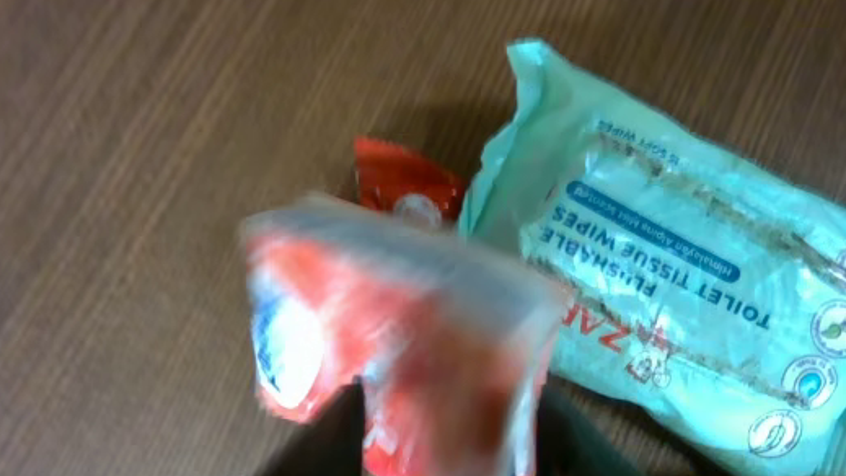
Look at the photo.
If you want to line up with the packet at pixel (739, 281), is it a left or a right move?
Right

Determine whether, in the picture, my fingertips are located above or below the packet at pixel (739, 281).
Below

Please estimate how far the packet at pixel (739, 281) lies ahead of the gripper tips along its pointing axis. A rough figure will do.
0.04 m

